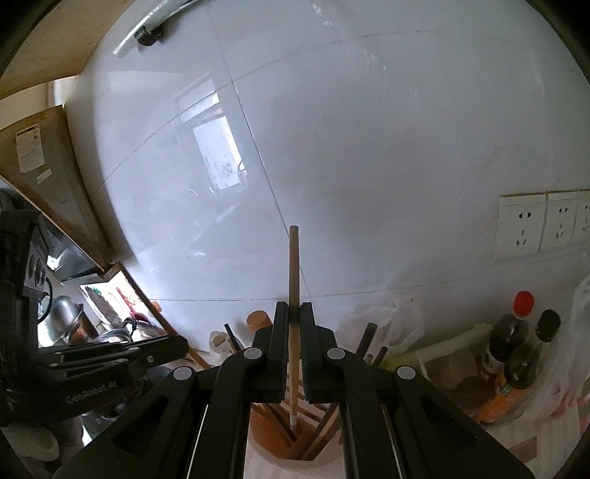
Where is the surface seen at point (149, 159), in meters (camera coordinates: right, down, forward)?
(-0.201, -0.129, 0.252)

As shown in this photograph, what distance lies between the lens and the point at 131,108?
0.692 ft

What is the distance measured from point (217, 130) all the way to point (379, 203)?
19.4 centimetres

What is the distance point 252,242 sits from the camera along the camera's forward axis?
0.933 feet

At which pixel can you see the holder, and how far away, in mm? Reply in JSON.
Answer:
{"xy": [292, 438], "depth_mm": 192}

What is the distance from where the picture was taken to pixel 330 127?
7.56 inches

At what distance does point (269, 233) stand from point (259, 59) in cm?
20.1

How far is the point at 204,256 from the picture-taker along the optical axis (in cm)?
31.7

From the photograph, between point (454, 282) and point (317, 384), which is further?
point (454, 282)

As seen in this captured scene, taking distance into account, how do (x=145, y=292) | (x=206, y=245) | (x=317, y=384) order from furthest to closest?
(x=145, y=292)
(x=206, y=245)
(x=317, y=384)

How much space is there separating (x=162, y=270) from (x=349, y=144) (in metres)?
0.36

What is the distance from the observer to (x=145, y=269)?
0.38 m

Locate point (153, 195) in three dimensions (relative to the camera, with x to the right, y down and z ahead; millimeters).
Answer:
(-207, -84, 282)

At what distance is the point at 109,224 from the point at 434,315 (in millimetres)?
609

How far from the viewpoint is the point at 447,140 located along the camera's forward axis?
6.43 inches

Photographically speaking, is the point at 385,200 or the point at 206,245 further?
the point at 206,245

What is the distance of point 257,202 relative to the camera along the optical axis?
255mm

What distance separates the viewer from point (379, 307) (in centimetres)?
28.3
